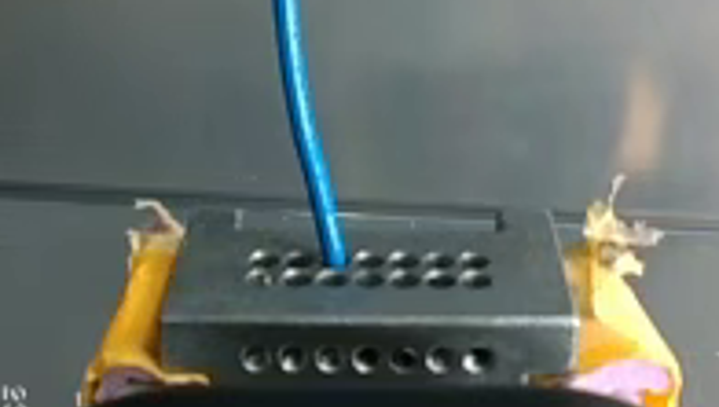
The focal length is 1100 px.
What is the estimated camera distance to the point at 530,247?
11.8cm

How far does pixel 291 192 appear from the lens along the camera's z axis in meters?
0.25

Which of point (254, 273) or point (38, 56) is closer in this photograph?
point (254, 273)

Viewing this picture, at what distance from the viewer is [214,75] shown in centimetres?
24.6

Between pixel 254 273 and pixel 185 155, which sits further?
pixel 185 155

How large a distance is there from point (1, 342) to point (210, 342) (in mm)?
183

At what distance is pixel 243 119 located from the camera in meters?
0.25

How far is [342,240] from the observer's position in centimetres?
12.0

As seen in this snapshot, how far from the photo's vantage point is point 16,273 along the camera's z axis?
0.888ft

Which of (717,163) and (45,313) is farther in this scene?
(45,313)

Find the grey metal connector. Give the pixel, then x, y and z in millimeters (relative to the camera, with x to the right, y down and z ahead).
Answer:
[361, 298], at (0, 10, 111)

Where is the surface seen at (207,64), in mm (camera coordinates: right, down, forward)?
(-34, -31, 246)

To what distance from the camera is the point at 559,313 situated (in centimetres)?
10.9

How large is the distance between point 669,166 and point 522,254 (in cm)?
12.0

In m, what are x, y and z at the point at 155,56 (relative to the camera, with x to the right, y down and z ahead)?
(-0.046, -0.033, 0.248)

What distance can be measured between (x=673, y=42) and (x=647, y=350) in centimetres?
12.2

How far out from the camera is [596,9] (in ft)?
0.73

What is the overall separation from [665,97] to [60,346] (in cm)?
15.6
